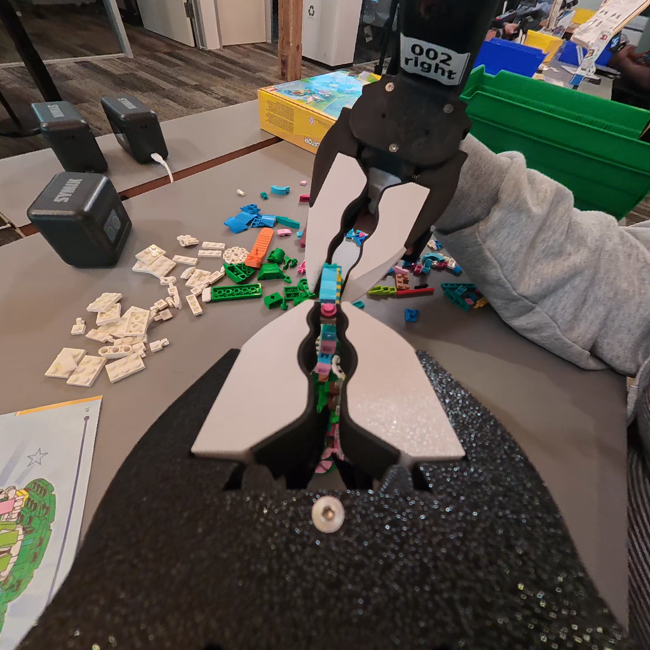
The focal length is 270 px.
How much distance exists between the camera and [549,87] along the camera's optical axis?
47.7 cm

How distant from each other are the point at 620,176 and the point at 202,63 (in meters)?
4.17

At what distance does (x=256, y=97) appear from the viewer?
2.58m

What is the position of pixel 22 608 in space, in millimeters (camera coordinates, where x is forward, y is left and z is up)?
(136, 151, -141)

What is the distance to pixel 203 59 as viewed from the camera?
310.2cm

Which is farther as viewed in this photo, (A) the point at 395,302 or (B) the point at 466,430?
(A) the point at 395,302

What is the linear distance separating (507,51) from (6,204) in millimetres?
1889

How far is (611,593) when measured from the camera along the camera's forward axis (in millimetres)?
172

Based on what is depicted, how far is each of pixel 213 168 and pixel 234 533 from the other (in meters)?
0.48

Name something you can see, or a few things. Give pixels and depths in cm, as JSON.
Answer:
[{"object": "yellow set box", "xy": [306, 105], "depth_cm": 44.7}, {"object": "green bin", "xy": [562, 133], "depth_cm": 36.0}]

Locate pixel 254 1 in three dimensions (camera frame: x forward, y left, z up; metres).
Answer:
(3.521, 0.916, 4.181)

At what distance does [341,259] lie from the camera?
0.33 meters

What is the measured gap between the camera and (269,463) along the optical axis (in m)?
0.07

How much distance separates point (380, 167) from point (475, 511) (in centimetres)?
19.9

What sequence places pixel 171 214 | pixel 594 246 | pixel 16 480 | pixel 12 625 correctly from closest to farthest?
pixel 12 625, pixel 16 480, pixel 594 246, pixel 171 214

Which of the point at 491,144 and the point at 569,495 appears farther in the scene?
the point at 491,144

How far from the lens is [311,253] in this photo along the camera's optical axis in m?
0.18

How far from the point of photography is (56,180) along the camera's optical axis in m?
0.25
